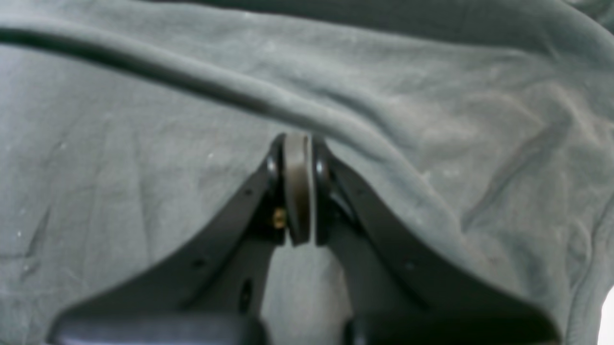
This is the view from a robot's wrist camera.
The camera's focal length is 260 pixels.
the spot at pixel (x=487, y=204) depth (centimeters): 15.2
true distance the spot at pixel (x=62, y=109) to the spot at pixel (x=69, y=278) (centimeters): 10.1
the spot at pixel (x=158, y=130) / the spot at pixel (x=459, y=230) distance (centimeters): 18.6
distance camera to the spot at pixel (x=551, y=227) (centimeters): 14.9
